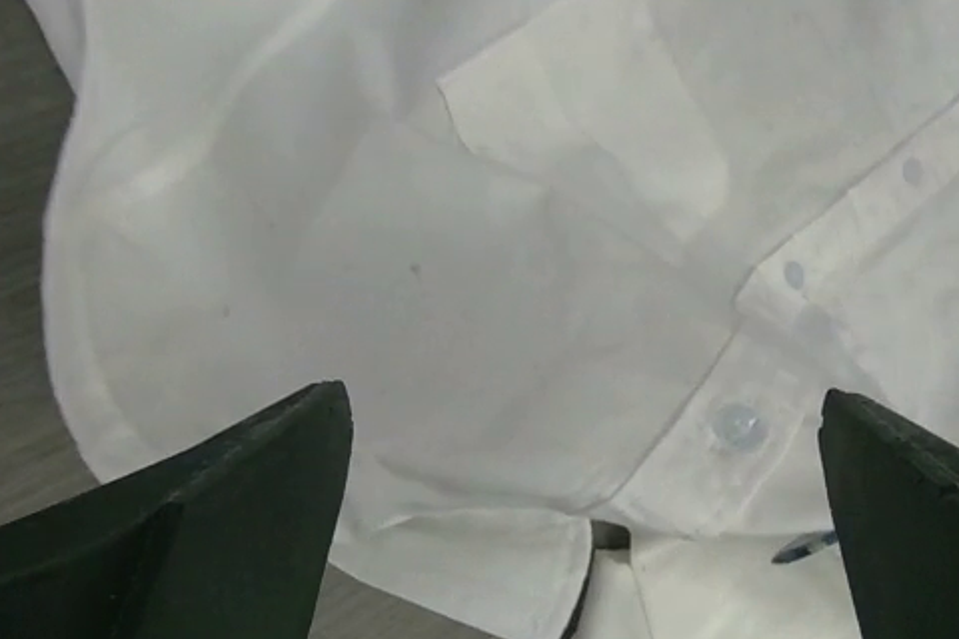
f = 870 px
Q1. Measure how far the button @ x=742, y=428 is from the gripper's fingertips.
A1. Distance is 0.106 m.

Q2. For this image, determine the depth of the chest pocket.
A2. Somewhere near 0.332 m.

Q3. Quick one: lateral offset from the jaws to the chest pocket?
A3. Maybe 0.006 m left.

